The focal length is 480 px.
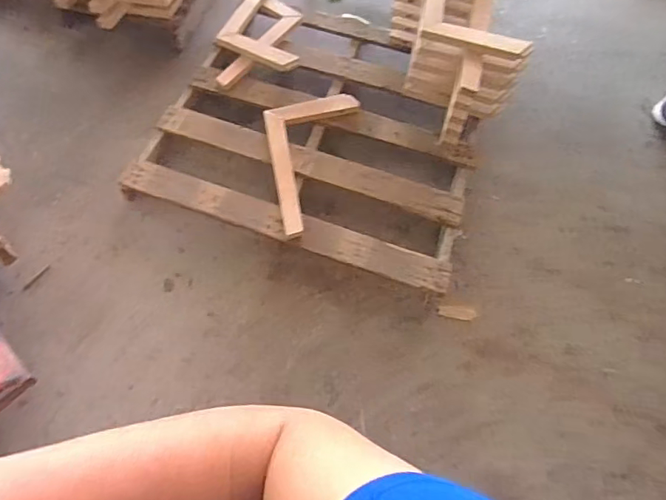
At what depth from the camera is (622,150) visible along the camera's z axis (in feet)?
5.243

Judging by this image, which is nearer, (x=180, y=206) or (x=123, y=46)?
(x=180, y=206)

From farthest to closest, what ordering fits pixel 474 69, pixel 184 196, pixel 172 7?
pixel 172 7 → pixel 184 196 → pixel 474 69

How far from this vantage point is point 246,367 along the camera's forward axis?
4.106ft

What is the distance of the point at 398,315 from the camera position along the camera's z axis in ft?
4.396

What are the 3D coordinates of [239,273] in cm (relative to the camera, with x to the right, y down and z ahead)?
(-26.6, 6.2, 135.0)

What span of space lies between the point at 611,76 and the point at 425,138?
732 mm

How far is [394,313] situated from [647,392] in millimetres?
649

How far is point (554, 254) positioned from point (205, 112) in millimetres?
1139

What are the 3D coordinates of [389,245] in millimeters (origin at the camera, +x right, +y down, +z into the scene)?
(147, -16, 1326)

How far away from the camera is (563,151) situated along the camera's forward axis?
164.7cm

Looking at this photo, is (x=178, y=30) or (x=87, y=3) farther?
(x=178, y=30)

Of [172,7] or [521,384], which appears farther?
[172,7]

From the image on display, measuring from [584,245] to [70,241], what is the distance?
148.8cm

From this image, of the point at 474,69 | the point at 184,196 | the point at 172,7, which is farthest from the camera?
the point at 172,7

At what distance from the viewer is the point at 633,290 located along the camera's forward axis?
4.602 ft

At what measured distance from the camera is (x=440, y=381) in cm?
132.0

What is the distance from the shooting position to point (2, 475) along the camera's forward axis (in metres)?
0.226

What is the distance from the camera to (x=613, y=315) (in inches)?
54.71

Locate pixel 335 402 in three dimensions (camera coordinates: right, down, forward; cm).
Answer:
(0.2, 37.5, 126.6)

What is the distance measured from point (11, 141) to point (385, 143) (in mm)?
1209

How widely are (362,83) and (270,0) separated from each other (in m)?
0.488

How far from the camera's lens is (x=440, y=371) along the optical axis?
132.3cm
